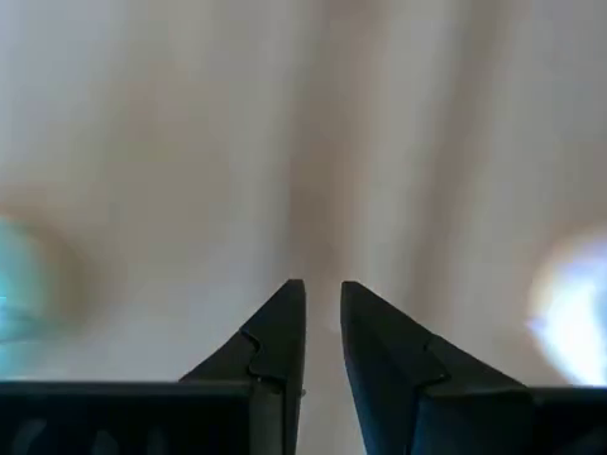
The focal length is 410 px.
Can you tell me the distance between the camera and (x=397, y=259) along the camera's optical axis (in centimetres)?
21.9

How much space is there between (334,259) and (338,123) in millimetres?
70

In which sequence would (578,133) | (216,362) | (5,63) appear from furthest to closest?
1. (578,133)
2. (5,63)
3. (216,362)

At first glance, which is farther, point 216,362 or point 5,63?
point 5,63

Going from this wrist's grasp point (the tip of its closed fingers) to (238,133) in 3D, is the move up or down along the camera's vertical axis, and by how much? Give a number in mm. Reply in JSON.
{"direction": "up", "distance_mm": 69}

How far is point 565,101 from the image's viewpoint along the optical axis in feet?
0.718

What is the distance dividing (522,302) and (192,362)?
18.0cm

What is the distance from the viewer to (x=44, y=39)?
0.200 meters

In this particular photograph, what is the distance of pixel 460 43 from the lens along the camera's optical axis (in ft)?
0.692

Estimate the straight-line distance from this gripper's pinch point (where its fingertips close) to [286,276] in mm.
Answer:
108

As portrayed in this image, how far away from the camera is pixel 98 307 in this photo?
0.695ft

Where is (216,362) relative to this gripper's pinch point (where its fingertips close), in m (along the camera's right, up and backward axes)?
(-0.021, -0.001, 0.046)

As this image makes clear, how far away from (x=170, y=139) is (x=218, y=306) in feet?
0.297

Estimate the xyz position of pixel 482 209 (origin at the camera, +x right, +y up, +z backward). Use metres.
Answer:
(0.095, 0.010, -0.220)

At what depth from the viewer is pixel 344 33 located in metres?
0.206

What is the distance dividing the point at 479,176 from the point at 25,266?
23.9 cm

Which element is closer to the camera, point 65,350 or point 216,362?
point 216,362

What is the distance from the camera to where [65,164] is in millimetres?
209

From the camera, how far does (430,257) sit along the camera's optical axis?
22.0 centimetres

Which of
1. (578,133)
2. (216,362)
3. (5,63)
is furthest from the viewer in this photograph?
(578,133)

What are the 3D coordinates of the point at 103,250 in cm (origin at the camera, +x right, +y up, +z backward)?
(-10.5, -1.2, -21.1)

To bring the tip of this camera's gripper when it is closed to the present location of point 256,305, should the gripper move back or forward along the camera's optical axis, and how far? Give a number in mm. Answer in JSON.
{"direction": "forward", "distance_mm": 107}

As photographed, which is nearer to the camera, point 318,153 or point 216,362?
point 216,362

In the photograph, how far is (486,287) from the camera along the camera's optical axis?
0.221 m

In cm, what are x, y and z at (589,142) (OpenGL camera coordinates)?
(15.2, 4.5, -22.1)

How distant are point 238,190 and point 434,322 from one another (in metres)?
0.126

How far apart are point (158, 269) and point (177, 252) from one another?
0.045ft
